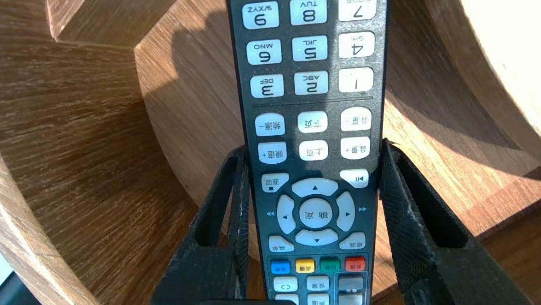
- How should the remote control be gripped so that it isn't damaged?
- Gently, by its long sides.
- Is the separation between the point at (148, 183) and the camera under 75 millimetres? Write 1 for yes and 0 for no.
- 0
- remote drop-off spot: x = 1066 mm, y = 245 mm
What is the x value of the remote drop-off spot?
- The x value of the remote drop-off spot is 1066 mm.
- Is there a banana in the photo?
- No, there is no banana in the photo.
- Could you figure out which of the spot at pixel (186, 109) and the point at (38, 90) is farther away?
- I'd go with the spot at pixel (186, 109).
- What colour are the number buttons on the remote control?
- The number buttons are white.
- Give the depth of the point at (345, 212) relative to the camera.
- About 100 millimetres from the camera.
- Depth reading at the black remote control at pixel (312, 81)?
- Its depth is about 87 millimetres.
